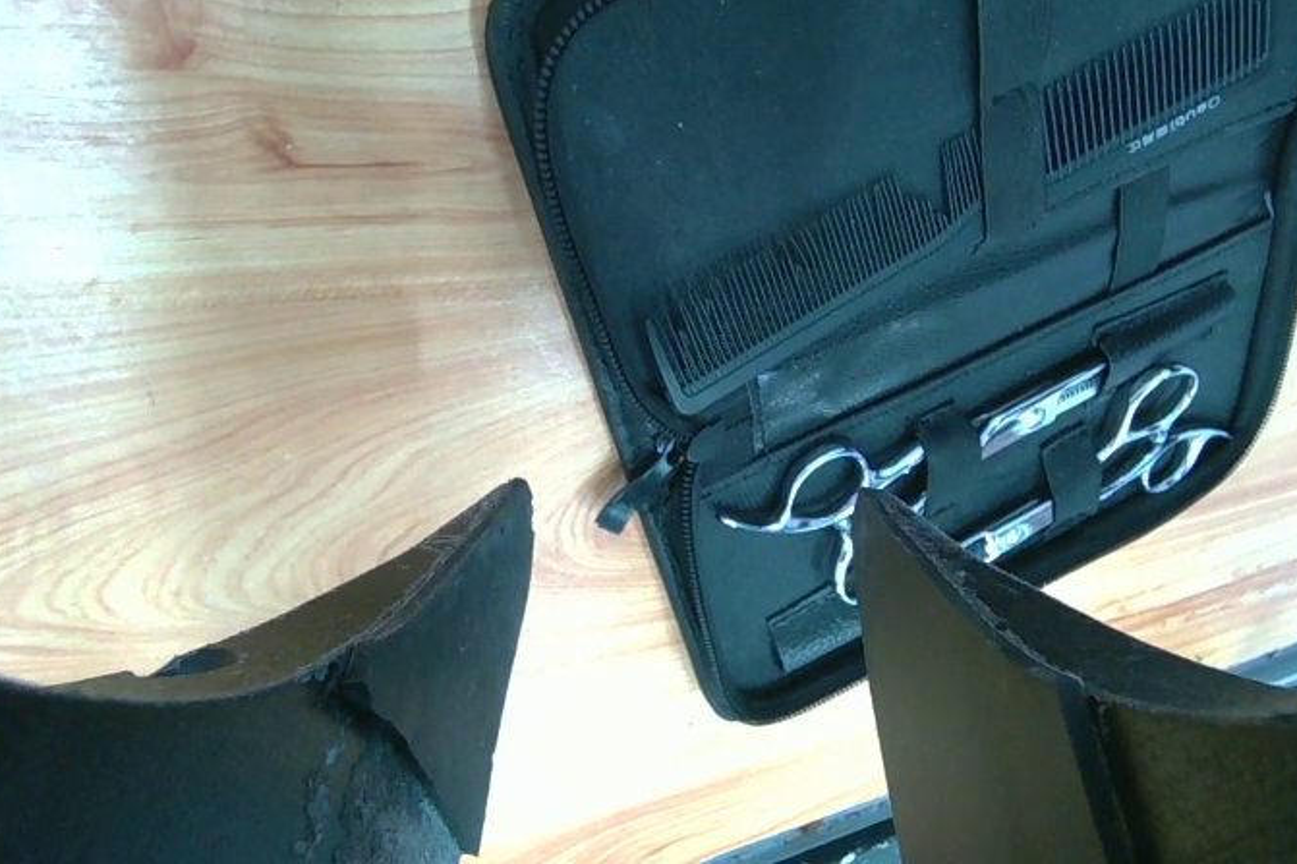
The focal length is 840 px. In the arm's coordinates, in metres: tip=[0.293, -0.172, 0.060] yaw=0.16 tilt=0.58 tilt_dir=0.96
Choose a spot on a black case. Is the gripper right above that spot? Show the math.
Black case: at (921, 159)
Where the gripper would land: (608, 399)
Error right in the image ≈ 0.074 m
Error up in the image ≈ 0.048 m
Image right, in the arm's axes = (cos(yaw), sin(yaw)) = (cos(0.16), sin(0.16)) = (0.987, 0.159)
Image up, in the arm's axes = (-sin(yaw), cos(yaw)) = (-0.159, 0.987)
Move = error right × image right + error up × image up = 0.074 × (0.987, 0.159) + 0.048 × (-0.159, 0.987) = (0.065, 0.059) m
Goal = tip + move = (0.293, -0.172) + (0.065, 0.059) = (0.358, -0.113) m
Length of the move = √(0.065² + 0.059²) = 0.088 m
Lined up (within 0.02 m)? 0.088 ≥ 0.02, so no
